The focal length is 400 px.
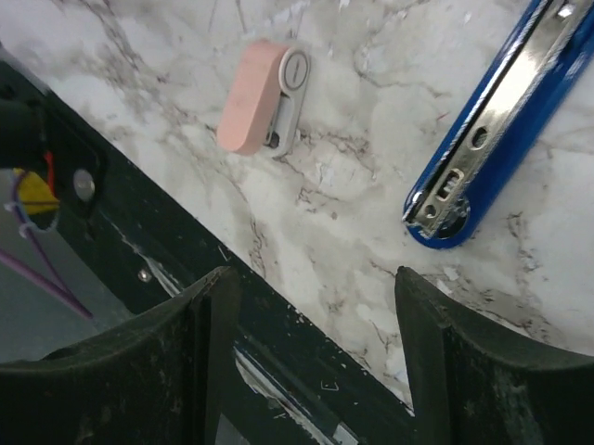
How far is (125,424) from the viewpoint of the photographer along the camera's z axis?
6.9 centimetres

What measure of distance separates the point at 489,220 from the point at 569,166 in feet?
0.136

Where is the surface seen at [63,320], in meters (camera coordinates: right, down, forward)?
(-0.245, 0.103, 0.442)

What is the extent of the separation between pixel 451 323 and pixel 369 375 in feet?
0.557

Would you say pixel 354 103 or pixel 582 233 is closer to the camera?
pixel 582 233

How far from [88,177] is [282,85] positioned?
0.231 m

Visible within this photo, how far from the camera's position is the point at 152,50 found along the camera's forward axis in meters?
0.308

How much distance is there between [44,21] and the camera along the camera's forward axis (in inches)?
15.15

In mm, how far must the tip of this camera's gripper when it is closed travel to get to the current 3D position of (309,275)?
109

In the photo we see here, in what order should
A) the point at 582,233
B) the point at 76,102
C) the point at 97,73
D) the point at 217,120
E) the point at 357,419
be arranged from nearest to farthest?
1. the point at 582,233
2. the point at 357,419
3. the point at 217,120
4. the point at 97,73
5. the point at 76,102

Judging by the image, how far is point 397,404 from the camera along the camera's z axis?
0.234 m

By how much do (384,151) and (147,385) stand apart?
17.2 cm

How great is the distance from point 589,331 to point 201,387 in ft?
0.560

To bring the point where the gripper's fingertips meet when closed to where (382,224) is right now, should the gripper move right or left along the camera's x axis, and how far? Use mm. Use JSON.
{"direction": "right", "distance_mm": 41}

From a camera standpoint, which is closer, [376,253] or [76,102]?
[376,253]

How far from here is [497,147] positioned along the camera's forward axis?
17.2 cm

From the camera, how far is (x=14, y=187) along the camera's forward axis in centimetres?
45.8

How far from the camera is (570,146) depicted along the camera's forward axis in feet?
0.544

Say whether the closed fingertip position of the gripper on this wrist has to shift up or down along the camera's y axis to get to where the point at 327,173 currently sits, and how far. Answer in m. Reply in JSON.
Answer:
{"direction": "up", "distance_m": 0.049}

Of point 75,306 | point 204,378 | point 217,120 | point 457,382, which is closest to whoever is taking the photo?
point 457,382

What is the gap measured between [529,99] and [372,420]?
0.200 m

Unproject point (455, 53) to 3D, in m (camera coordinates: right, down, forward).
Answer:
(0.076, -0.081, 0.187)

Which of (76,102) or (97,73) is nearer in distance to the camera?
(97,73)

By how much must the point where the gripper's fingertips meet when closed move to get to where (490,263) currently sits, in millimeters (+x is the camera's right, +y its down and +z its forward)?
(89, 1, 43)

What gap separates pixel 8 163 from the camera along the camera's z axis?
1.223 feet

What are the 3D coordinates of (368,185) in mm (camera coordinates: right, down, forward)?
(40, -21, 224)

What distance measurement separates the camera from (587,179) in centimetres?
16.4
